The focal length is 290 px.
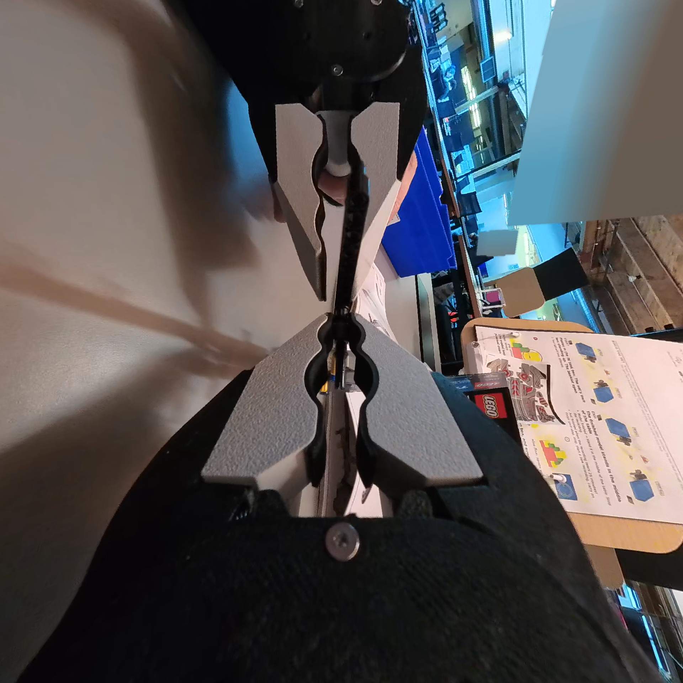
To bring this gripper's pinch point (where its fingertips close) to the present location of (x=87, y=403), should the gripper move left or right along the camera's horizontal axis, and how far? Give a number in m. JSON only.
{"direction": "left", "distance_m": 0.099}

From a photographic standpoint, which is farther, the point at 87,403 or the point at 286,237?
the point at 286,237

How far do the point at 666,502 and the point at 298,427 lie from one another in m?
0.546

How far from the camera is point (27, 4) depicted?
0.397 feet

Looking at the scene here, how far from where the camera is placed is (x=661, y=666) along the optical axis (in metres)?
4.003

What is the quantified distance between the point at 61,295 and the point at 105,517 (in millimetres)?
87

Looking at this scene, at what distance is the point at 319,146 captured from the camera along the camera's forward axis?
5.85 inches

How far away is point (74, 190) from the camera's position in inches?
4.82

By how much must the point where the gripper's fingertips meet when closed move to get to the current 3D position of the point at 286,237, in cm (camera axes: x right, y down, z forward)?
(-4.8, -7.7, 10.1)

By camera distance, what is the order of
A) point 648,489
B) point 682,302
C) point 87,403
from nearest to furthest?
point 87,403 < point 648,489 < point 682,302

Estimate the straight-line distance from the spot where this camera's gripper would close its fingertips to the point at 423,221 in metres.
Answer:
0.361

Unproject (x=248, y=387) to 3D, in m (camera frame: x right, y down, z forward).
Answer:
(-0.028, 0.014, 0.087)

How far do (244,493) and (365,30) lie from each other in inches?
8.30

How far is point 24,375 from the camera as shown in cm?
9.9

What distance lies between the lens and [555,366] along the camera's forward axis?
471mm

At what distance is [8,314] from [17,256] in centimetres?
2.2

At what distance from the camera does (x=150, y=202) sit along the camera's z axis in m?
0.151

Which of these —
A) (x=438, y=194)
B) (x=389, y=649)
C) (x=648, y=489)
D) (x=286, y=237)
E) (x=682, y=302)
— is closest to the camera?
(x=389, y=649)

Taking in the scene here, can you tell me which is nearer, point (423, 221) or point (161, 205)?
point (161, 205)

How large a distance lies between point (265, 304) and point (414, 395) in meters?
0.154

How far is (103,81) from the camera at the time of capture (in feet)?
0.468

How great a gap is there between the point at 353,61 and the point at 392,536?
0.201 m

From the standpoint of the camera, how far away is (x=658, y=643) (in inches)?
161.64

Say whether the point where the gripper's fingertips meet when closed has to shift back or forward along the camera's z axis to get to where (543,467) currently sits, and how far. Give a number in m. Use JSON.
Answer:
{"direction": "forward", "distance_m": 0.240}

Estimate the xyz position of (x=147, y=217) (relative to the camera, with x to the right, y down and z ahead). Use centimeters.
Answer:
(-10.0, -6.4, 14.7)

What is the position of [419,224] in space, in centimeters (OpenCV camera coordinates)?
(12.3, -18.4, 45.1)

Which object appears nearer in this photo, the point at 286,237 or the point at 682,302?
the point at 286,237
